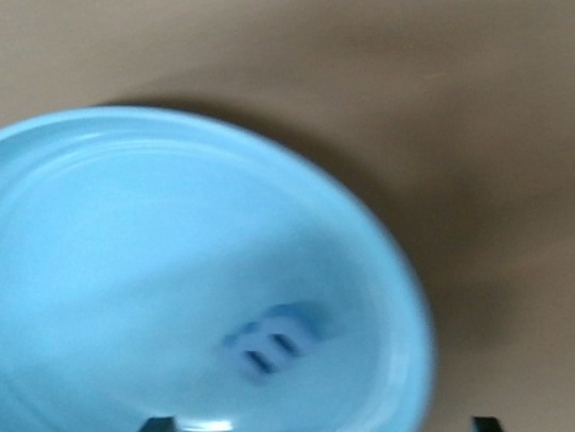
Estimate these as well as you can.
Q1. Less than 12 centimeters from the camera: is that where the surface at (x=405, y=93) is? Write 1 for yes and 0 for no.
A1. 0

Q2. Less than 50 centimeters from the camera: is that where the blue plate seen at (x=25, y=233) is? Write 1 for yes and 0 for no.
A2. 1

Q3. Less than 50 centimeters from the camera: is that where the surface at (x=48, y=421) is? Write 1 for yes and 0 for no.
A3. 1

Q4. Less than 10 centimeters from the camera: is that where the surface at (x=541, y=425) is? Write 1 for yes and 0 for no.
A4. 0

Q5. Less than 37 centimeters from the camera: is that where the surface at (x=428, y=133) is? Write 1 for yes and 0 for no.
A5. 1

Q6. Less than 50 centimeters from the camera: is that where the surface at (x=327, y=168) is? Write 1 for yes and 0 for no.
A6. 1

